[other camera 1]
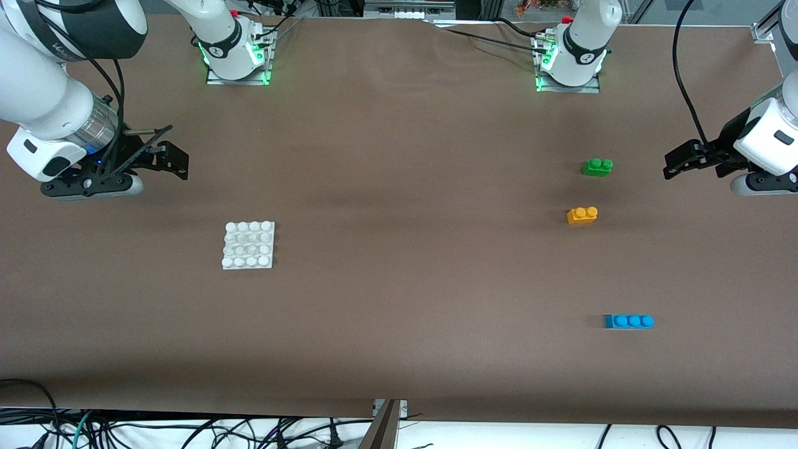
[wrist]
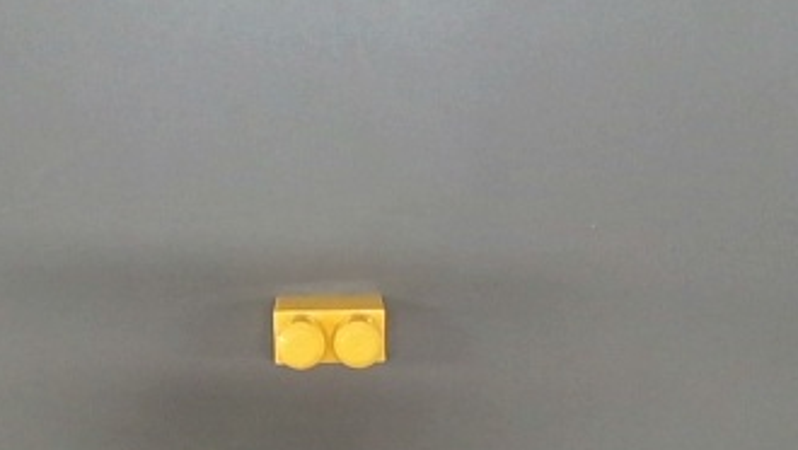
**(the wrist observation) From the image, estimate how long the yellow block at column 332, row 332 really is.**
That's around 0.063 m.

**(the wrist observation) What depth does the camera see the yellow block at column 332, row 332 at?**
It's about 0.525 m away.

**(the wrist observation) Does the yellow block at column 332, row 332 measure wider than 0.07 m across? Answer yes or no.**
No.

